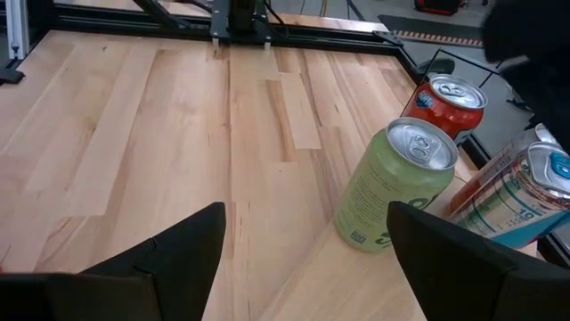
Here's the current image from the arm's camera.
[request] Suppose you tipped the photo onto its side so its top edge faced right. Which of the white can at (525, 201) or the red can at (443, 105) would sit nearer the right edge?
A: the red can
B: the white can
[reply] A: the red can
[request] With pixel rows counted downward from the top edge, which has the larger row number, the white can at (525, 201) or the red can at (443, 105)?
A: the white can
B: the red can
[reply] A: the white can
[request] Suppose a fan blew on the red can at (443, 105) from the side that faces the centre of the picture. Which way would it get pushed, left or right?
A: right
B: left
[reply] A: right
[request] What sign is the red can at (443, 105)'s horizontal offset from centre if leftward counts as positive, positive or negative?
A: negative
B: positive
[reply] A: negative
